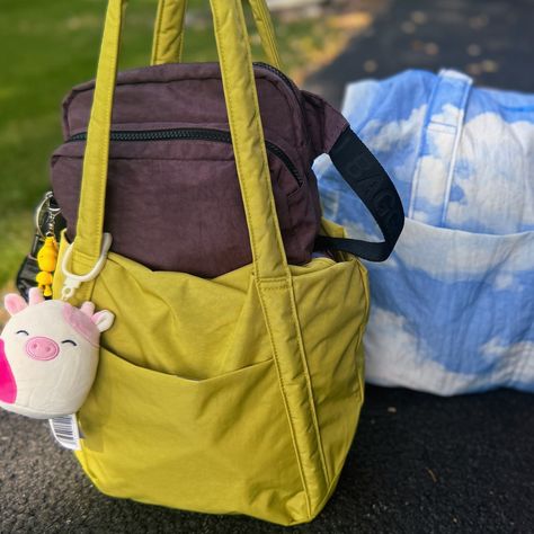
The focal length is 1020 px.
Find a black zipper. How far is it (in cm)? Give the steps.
Position in the image: (190, 138)
Endpoints: (69, 138), (290, 158)
Size in the image = √((290 - 69)² + (158 - 138)²) = 222 px
Physical size ≈ 17.8 cm
Depth = focal length · physical size / size in the image = 1020 · 17.8 / 222 = 81.8 cm
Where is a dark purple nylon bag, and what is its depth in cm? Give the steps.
Position in the image: (195, 167)
Endpoints: (53, 167), (330, 149)
Size in the image = √((330 - 53)² + (167 - 149)²) = 278 px
Physical size ≈ 22.7 cm
Depth = focal length · physical size / size in the image = 1020 · 22.7 / 278 = 83.3 cm
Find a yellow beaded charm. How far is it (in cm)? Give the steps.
Position in the image: (46, 265)
Endpoints: (44, 295), (50, 237)
Size in the image = √((50 - 44)² + (295 - 237)²) = 58 px
Physical size ≈ 5.1 cm
Depth = focal length · physical size / size in the image = 1020 · 5.1 / 58 = 89.7 cm
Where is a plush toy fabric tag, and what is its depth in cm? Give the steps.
Position in the image: (65, 432)
Endpoints: (56, 417), (77, 450)
Size in the image = √((77 - 56)² + (450 - 417)²) = 39 px
Physical size ≈ 3.3 cm
Depth = focal length · physical size / size in the image = 1020 · 3.3 / 39 = 86.3 cm
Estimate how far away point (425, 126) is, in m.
0.99
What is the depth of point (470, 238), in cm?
95.2
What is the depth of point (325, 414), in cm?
87.2
